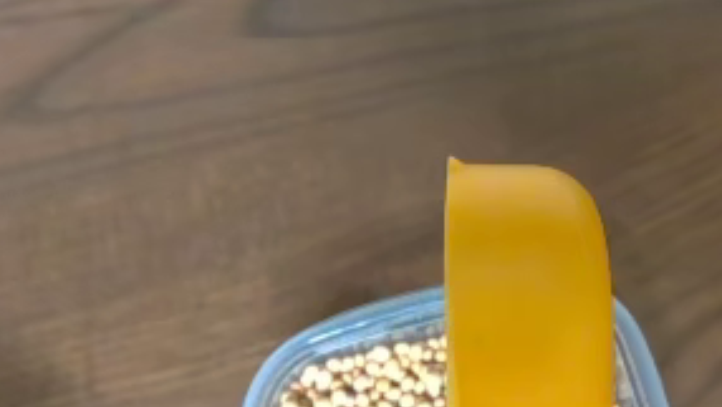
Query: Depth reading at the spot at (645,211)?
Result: 39.8 cm.
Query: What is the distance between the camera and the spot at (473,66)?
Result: 43.5 cm.
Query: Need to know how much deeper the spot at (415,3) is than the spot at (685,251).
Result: 6.1 cm.
